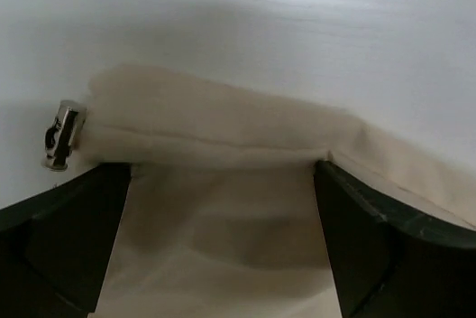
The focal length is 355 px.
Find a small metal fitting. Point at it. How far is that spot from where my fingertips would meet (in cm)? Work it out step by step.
Where the fingertips would meet: at (219, 168), depth ≈ 14.9 cm
Small metal fitting: at (63, 135), depth ≈ 12.1 cm
Ahead = object depth - fingertip depth = 12.1 - 14.9 = -2.8 cm
Right of the fingertips ≈ -5.2 cm
Down from the fingertips ≈ -1.4 cm
Straight-line distance = √(ahead² + right² + down²) = √((-2.8)² + (-5.2)² + (-1.4)²) = 6.1 cm
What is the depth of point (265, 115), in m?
0.128
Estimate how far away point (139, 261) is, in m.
0.136
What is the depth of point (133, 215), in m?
0.136
